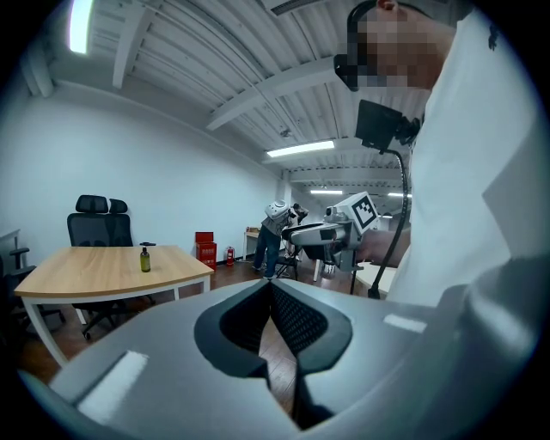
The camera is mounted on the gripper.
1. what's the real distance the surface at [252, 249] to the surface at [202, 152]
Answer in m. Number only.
2.24
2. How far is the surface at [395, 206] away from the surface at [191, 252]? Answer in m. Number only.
6.20
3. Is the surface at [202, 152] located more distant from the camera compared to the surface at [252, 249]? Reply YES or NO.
NO
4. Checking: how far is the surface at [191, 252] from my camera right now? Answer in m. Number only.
1.75
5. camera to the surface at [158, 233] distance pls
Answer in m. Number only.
1.33
